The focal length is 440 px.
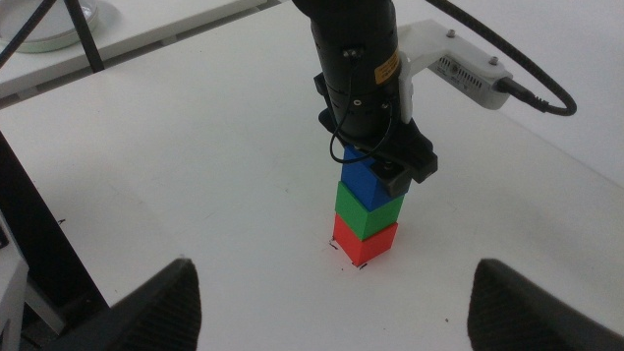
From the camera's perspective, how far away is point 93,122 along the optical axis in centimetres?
63.1

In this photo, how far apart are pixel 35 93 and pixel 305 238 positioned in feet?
1.70

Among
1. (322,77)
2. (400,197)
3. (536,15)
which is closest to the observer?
(322,77)

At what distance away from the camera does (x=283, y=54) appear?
78.1 cm

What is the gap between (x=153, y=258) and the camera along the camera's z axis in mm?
495

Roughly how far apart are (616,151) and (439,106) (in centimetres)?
24.7

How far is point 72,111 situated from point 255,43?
1.059 ft

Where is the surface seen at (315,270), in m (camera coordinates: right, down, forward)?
(0.004, 0.107, 0.499)

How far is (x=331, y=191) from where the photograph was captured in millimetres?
579

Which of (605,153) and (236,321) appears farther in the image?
(605,153)

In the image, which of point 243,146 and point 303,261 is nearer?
point 303,261

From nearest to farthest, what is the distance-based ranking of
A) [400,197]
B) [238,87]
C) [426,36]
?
[426,36] < [400,197] < [238,87]

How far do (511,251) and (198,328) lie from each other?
1.663 feet

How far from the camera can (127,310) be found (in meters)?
0.09

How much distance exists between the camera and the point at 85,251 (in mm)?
495

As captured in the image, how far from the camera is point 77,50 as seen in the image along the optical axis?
73.6 centimetres

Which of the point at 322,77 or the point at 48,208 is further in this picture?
the point at 48,208

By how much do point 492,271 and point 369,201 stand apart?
0.31 metres

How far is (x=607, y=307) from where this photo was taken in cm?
50.0

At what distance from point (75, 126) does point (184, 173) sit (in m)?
0.18

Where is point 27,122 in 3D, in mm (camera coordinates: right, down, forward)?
(-401, -75, 622)

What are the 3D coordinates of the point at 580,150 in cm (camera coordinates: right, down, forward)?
(37.7, -3.5, 63.3)

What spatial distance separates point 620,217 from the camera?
0.59 meters
